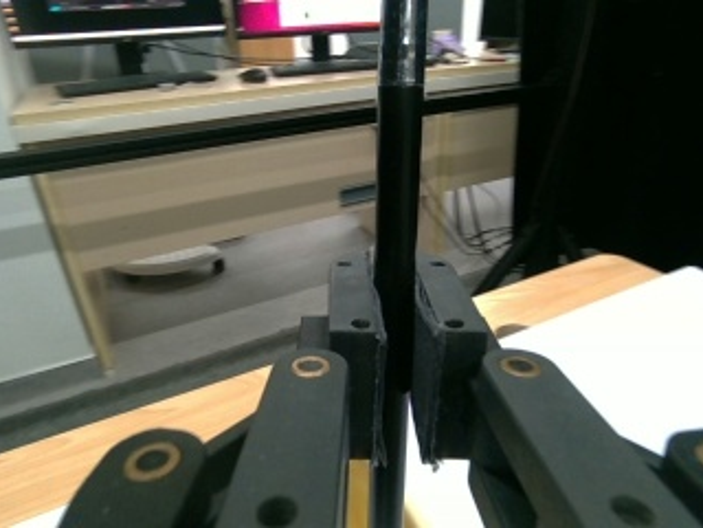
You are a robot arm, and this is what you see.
| which farther the spot at pixel <42, 375> vs the pen at <398, 174> | spot at pixel <42, 375> |
| measured depth of the spot at pixel <181, 302> (meters) | 1.74 |
| measured depth of the spot at pixel <302, 188> (meters) | 1.47 |
| sensor-to-spot at pixel <352, 91> distance (meters) | 1.34 |
| the pen at <398, 174> ↔ the spot at pixel <302, 188> distance (meters) | 1.41 |
